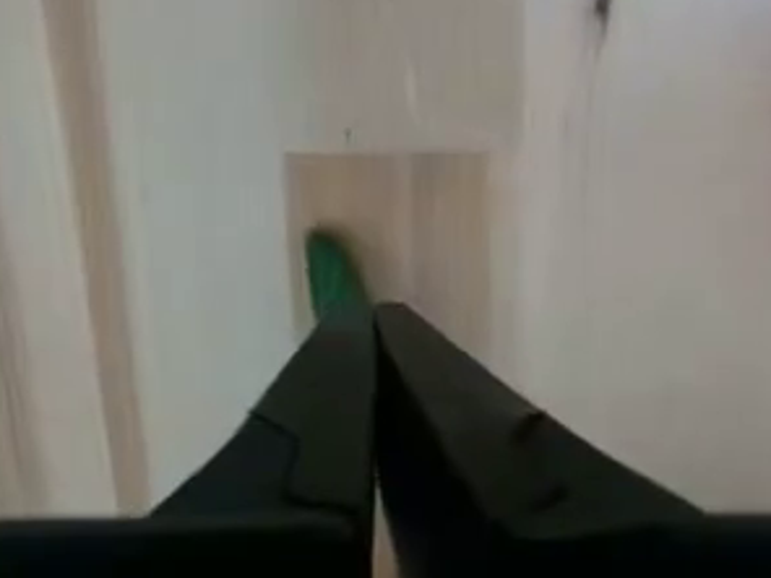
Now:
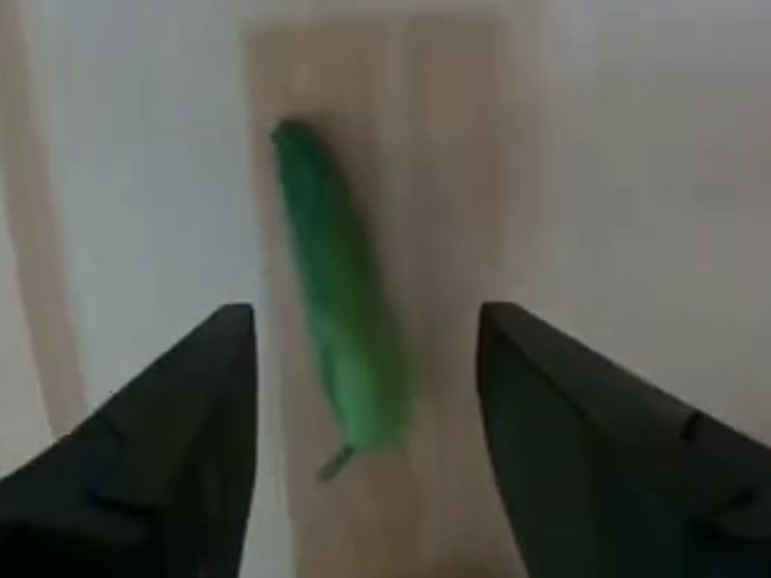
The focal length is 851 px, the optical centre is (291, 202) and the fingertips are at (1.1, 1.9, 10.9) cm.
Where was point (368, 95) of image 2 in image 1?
[382, 211]
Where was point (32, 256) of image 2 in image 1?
[107, 336]
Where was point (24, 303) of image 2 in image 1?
[98, 376]
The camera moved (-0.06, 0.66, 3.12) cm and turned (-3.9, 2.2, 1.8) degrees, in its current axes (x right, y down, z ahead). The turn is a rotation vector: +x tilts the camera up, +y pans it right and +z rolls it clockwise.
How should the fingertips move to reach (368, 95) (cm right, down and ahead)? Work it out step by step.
In image 1: (382, 211)
Lens distortion: small
Without the rotation = (382, 211) rotated by (3.9, -2.2, -1.8) degrees = (349, 151)
Disparity in y = 151 - 95 = 56 px
Pixels from centre = 151 - 202 = -51 px
Depth = (focal length × move down - pixels from centre × move ahead) / disparity = (851 × 0.66 - (-51) × 3.12) / 56 = (561.66 - (-159.12)) / 56 = 720.78 / 56 = 12.9 cm
Right of the camera = (x - centre x) × depth / focal length = (368 - 291) × 12.9 / 851 = 1.2 cm
Down from the camera = (y - centre y) × depth / focal length = (95 - 202) × 12.9 / 851 = -1.6 cm
From the fingertips = (right, down, depth) - fingertips = (1.2, -1.6, 12.9) - (1.1, 1.9, 10.9) = (0.1, -3.5, 2.0) cm
Between the fingers? no
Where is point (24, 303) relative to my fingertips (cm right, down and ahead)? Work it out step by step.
In image 1: (98, 376)
Lens distortion: small
Without the rotation = (98, 376) rotated by (3.9, -2.2, -1.8) degrees = (70, 324)
Disparity in x = 70 - 24 = 46 px
Pixels from centre = 70 - 291 = -221 px
Depth = (focal length × move right - pixels from centre × move ahead) / disparity = (851 × (-0.06) - (-221) × 3.12) / 46 = (-51.06 - (-689.52)) / 46 = 638.46 / 46 = 13.9 cm
Right of the camera = (x - centre x) × depth / focal length = (24 - 291) × 13.9 / 851 = -4.4 cm
Down from the camera = (y - centre y) × depth / focal length = (303 - 202) × 13.9 / 851 = 1.6 cm
From the fingertips = (right, down, depth) - fingertips = (-4.4, 1.6, 13.9) - (1.1, 1.9, 10.9) = (-5.5, -0.3, 3.0) cm
Between the fingers? no
